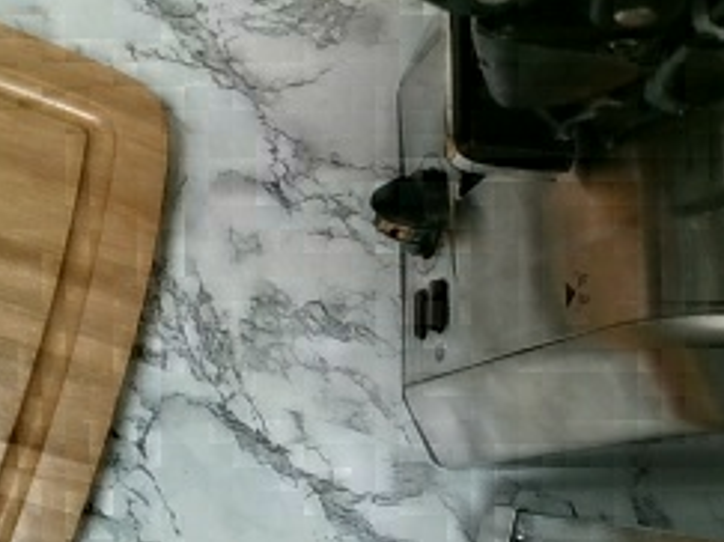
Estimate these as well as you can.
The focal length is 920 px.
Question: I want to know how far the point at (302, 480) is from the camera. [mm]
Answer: 316 millimetres.

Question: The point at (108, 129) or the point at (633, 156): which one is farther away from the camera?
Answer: The point at (108, 129).

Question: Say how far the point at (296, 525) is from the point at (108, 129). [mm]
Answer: 145 millimetres.

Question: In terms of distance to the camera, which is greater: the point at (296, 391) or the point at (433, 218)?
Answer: The point at (296, 391).

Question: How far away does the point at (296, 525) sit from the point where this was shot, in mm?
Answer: 312 millimetres.

